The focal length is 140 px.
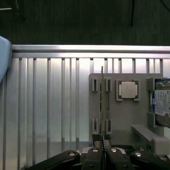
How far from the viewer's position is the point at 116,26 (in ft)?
4.076

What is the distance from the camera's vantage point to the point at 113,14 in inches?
49.20

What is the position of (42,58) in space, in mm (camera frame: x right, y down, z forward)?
(-118, -73, 397)

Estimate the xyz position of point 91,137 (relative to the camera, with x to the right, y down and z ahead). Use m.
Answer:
(0.018, 0.144, 0.377)

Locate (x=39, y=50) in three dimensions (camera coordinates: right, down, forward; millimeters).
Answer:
(-128, -97, 401)

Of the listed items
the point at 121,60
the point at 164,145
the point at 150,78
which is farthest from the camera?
the point at 121,60

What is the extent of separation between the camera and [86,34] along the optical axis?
1.240m

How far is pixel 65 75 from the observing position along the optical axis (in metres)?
0.394

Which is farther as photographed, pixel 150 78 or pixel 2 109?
pixel 2 109

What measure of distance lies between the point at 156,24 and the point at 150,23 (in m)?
0.051

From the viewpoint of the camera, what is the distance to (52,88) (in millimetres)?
393

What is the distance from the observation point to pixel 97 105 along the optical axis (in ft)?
1.241

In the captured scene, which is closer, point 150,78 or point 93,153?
point 93,153

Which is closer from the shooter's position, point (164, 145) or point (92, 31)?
point (164, 145)

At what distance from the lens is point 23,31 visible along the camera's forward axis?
125.2 cm

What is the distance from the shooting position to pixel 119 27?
4.071ft

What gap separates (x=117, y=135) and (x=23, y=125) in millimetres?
256

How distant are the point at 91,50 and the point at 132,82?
145 mm

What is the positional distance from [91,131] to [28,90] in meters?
0.205

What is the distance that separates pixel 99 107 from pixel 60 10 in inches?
46.01

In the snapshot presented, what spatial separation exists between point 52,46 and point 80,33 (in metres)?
0.912

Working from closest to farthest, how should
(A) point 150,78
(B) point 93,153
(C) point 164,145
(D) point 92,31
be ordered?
(B) point 93,153, (C) point 164,145, (A) point 150,78, (D) point 92,31

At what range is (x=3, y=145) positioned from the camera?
0.389 meters
